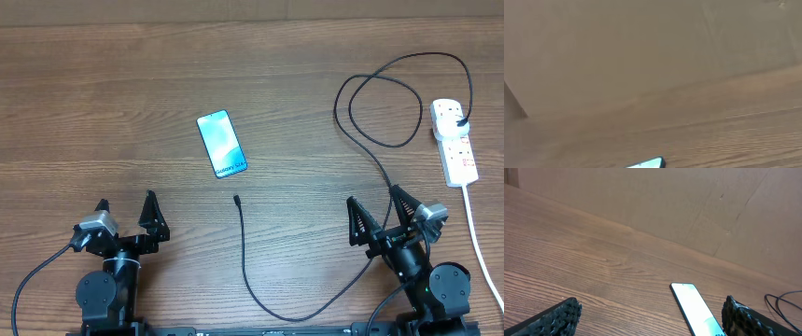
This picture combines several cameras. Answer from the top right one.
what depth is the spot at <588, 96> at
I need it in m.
Its depth is about 0.935 meters.
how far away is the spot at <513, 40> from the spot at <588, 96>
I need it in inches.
Roughly 9.5 inches in a straight line.
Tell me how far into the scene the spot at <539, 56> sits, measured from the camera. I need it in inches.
It's 37.5 inches away.
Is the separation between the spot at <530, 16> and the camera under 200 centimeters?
Yep.
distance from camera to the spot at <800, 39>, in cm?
58.0 centimeters, roughly.
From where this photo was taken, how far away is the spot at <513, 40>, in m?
0.973 meters or so.
